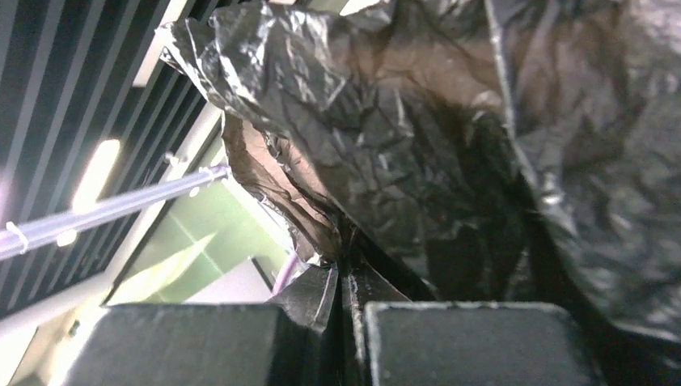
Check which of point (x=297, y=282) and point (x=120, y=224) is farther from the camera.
Point (x=120, y=224).

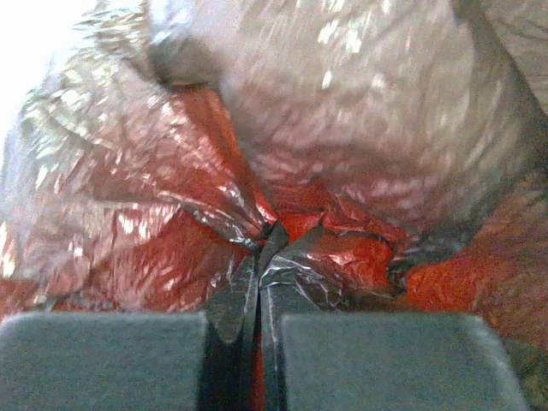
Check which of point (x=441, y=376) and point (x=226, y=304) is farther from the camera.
Point (x=226, y=304).

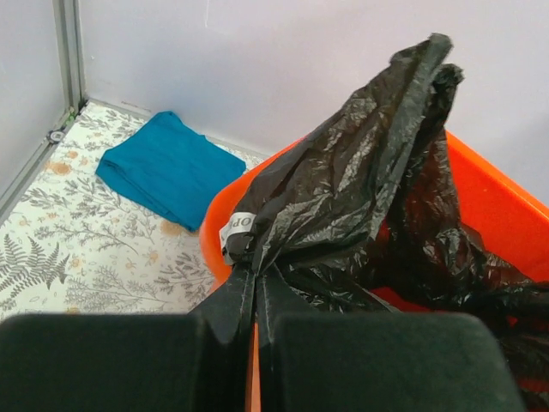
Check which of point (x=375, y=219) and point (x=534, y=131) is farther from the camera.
Point (x=534, y=131).

